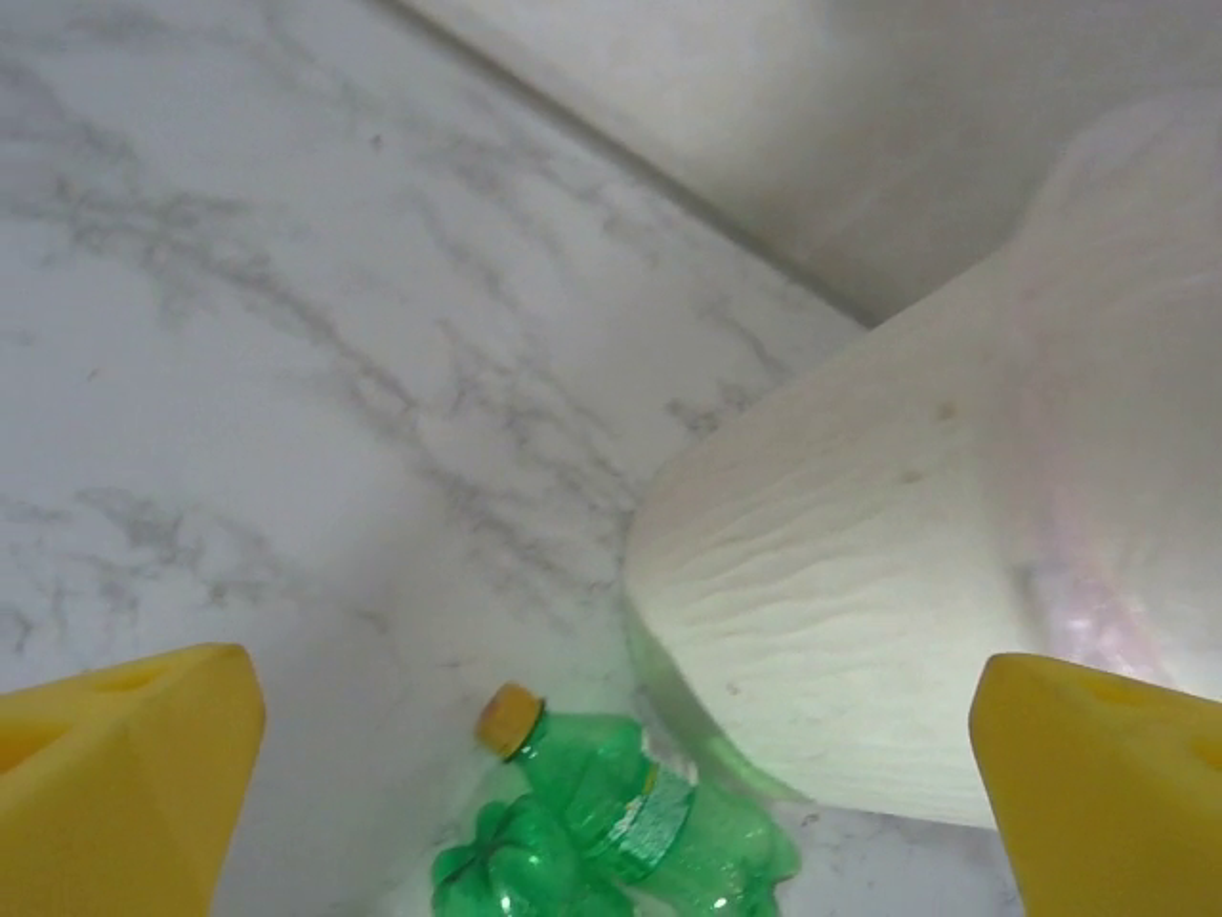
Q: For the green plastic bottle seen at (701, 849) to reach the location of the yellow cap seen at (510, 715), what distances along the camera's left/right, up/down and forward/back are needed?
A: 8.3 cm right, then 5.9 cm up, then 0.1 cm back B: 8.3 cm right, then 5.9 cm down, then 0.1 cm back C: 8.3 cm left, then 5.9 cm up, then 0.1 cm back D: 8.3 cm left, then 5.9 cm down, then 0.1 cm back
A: C
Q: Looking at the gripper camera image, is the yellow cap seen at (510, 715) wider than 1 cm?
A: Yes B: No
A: A
